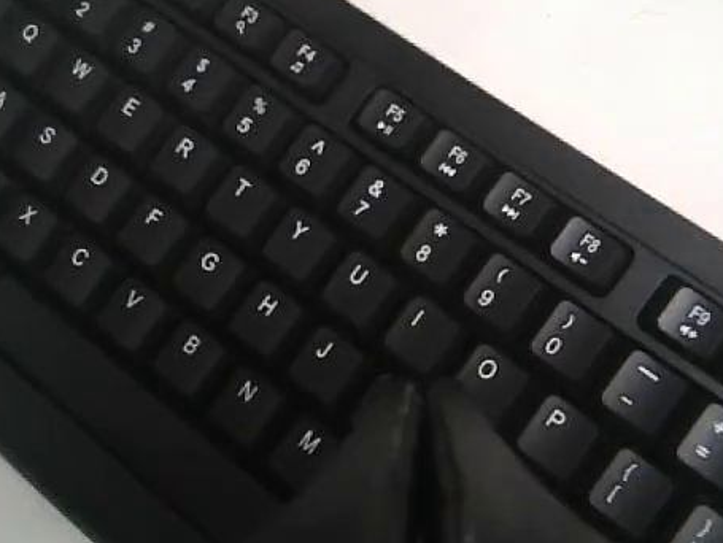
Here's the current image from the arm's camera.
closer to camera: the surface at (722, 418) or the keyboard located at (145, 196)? the surface at (722, 418)
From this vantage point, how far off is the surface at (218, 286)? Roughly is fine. 20 cm
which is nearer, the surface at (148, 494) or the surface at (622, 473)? the surface at (622, 473)
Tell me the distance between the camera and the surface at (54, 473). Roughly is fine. 20 cm
